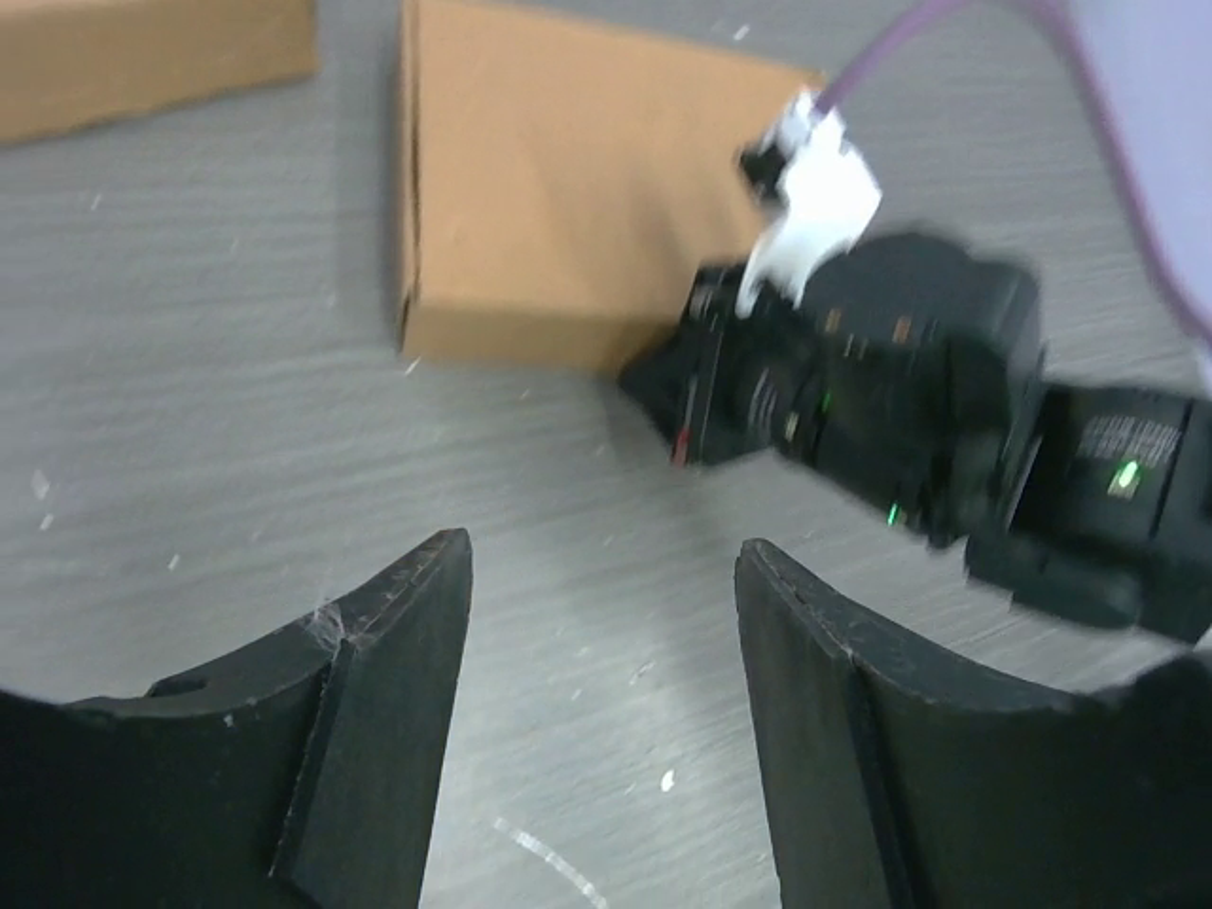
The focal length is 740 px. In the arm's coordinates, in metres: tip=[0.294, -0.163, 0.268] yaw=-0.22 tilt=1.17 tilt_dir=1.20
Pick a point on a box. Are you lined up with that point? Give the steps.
Box: pixel (570, 180)
Where the gripper would land if lowered straight down: (429, 609)
Error right in the image ≈ 0.049 m
Error up in the image ≈ 0.222 m
Image right, in the arm's axes = (cos(yaw), sin(yaw)) = (cos(-0.22), sin(-0.22)) = (0.976, -0.218)
Image up, in the arm's axes = (-sin(yaw), cos(yaw)) = (0.218, 0.976)
Move = error right · image right + error up · image up = 0.049 · (0.976, -0.218) + 0.222 · (0.218, 0.976) = (0.096, 0.206) m
New position = tip + move = (0.294, -0.163) + (0.096, 0.206) = (0.390, 0.043) m
Length of the move = √(0.096² + 0.206²) = 0.227 m
Lined up (within 0.02 m)? 0.227 ≥ 0.02, so no
